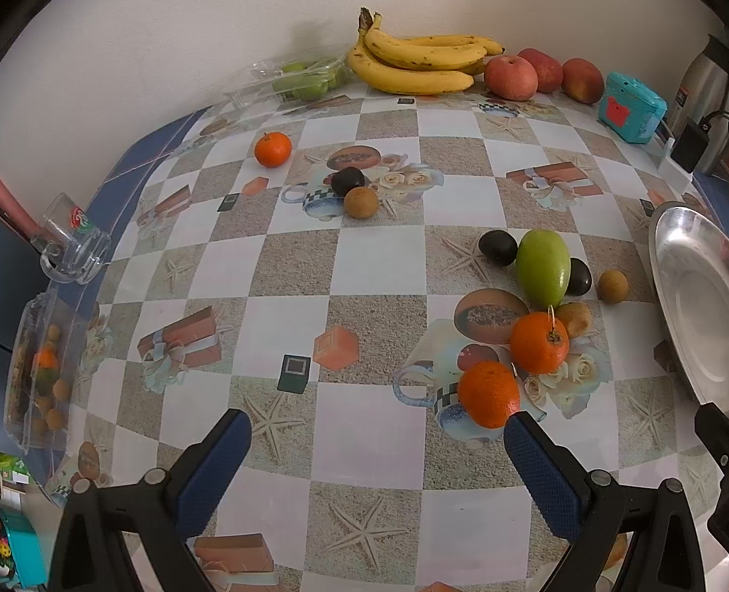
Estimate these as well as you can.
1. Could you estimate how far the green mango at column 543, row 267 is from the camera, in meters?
The green mango at column 543, row 267 appears at a camera distance of 0.161 m.
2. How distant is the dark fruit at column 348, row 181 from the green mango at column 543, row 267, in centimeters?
Between the green mango at column 543, row 267 and the dark fruit at column 348, row 181, the distance is 16.2 cm.
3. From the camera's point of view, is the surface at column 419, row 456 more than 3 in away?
yep
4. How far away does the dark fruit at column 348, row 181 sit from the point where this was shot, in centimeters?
Measured from the camera, the dark fruit at column 348, row 181 is 23.8 cm away.
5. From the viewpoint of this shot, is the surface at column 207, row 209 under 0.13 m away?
nope
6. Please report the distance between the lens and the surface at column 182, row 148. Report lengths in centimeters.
The surface at column 182, row 148 appears at a camera distance of 38.3 cm.
